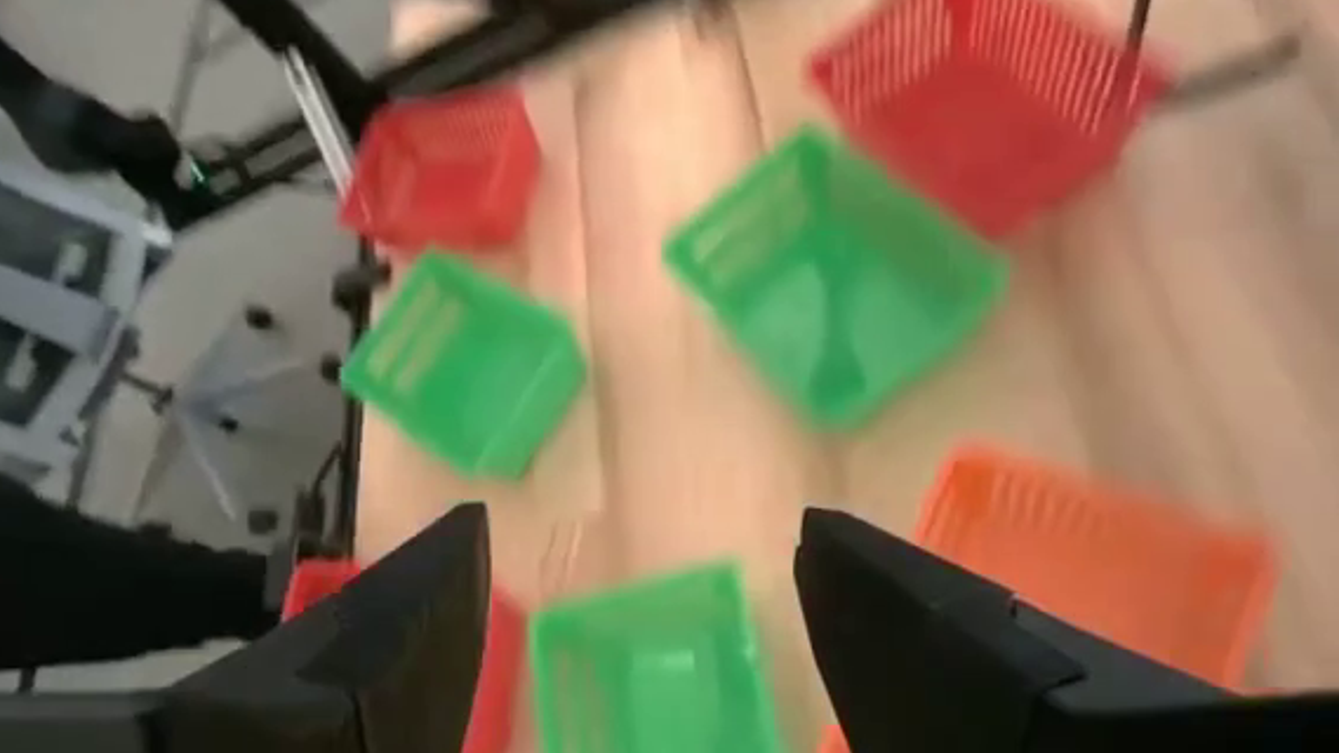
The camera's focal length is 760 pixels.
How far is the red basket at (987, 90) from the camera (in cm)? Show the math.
Real size ≈ 15.9 cm
Edge pixels: (873, 15), (1098, 169)
Size in the image = sqrt((1098 - 873)^2 + (169 - 15)^2) = 273 px
Depth = focal length * real size / size in the image = 760 * 15.9 / 273 = 44.3 cm
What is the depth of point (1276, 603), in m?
0.306
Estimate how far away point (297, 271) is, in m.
2.034
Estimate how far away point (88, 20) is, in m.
3.498
